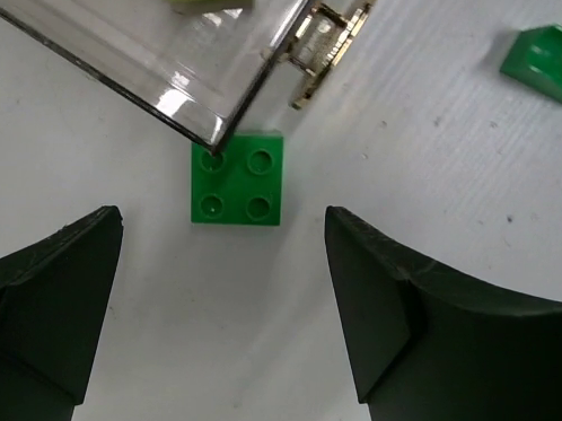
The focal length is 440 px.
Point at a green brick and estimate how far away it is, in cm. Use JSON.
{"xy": [235, 183], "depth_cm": 15.0}
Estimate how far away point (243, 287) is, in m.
0.180
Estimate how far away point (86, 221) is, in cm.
12.8
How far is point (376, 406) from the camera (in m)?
0.097
